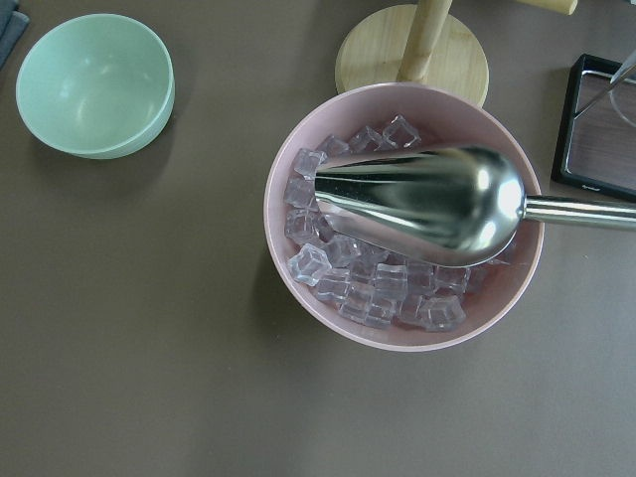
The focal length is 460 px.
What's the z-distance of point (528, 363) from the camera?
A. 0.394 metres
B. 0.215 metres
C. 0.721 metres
A.

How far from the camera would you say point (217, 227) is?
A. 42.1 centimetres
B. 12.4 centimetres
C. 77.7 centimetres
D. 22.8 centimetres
A.

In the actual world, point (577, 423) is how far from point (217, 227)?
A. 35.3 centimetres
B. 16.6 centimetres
A.

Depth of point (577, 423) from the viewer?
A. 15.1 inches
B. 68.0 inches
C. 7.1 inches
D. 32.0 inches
A.

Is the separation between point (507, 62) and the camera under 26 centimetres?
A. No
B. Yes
A.

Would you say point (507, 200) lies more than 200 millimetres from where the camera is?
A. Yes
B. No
A.

